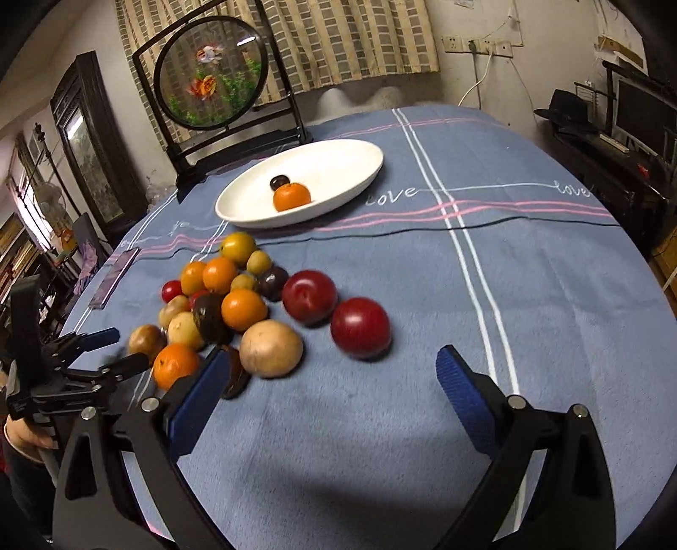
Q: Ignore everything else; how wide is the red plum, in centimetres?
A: Something like 3.7cm.
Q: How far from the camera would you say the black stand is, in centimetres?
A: About 39.8cm.
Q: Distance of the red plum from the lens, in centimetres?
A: Estimated at 15.1cm.
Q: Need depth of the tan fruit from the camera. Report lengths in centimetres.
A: 16.1cm, roughly.
